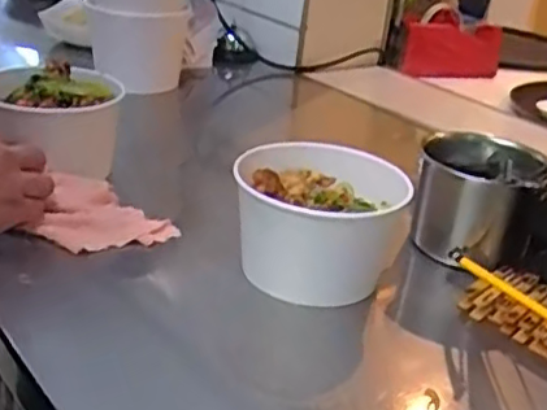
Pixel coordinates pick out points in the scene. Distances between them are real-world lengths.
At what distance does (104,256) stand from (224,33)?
58.3cm

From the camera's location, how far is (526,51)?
1433mm

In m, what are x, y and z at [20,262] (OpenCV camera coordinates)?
(-0.203, 0.046, 0.597)

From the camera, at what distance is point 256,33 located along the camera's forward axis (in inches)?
48.70

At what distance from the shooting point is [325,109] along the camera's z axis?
105.8cm

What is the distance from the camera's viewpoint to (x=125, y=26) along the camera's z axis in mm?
945

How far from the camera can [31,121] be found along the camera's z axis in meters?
0.667

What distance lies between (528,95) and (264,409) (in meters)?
0.818

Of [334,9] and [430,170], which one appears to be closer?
[430,170]

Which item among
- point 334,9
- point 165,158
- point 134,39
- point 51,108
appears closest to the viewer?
point 51,108

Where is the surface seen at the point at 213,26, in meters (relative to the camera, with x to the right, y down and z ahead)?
(-0.086, -0.257, 1.070)

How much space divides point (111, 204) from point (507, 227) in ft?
1.136

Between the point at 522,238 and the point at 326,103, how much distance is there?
46.9 cm

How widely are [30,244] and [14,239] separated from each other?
0.013m

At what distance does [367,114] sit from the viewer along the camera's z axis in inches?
43.14

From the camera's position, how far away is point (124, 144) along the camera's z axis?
739 millimetres

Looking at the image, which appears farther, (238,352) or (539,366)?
(238,352)

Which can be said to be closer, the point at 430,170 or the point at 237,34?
the point at 430,170

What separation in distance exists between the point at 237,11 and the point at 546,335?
813 mm

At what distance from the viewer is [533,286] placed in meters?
0.596

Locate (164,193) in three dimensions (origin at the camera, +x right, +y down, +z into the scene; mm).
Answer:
(-125, -13, 852)

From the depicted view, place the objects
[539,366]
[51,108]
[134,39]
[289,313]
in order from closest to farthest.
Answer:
[539,366], [289,313], [51,108], [134,39]

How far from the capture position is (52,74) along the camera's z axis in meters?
0.719
